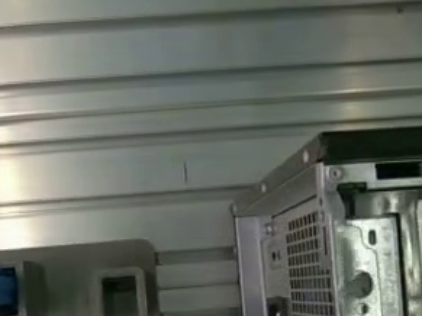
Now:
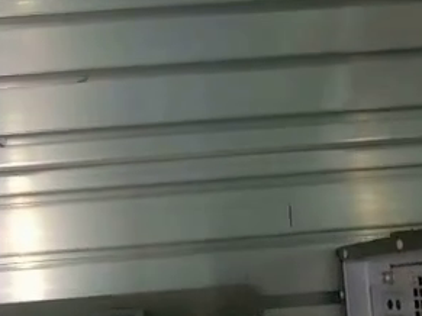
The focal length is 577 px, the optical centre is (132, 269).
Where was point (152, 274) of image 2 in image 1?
[47, 230]
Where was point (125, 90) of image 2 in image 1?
[22, 48]
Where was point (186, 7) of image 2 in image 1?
out of view
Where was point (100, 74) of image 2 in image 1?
out of view
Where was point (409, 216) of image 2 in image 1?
hidden
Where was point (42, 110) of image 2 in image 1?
out of view
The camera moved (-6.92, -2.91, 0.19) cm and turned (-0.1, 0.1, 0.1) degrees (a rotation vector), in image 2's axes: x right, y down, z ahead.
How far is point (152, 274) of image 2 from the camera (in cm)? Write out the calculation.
Same point in image 1: (47, 230)
Lens distortion: small
Without the rotation = (47, 230) rotated by (0.1, -0.1, -0.1) degrees = (46, 229)
Parallax in x = 46 - 152 = -106 px
Pixels from centre = 46 - 132 = -86 px
Depth = (focal length × move right - pixels from centre × move ahead) / parallax = (577 × (-6.92) - (-86) × 0.19) / (-106) = (-3992.84 - (-16.34)) / (-106) = -3976.5 / (-106) = 37.5 cm
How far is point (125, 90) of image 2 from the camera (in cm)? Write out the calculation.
Same point in image 1: (22, 48)
Lens distortion: small
Without the rotation = (22, 48) rotated by (0.1, -0.1, -0.1) degrees = (20, 47)
Parallax in x = 20 - 125 = -105 px
Pixels from centre = 20 - 132 = -112 px
Depth = (focal length × move right - pixels from centre × move ahead) / parallax = (577 × (-6.92) - (-112) × 0.19) / (-105) = (-3992.84 - (-21.28)) / (-105) = -3971.56 / (-105) = 37.8 cm
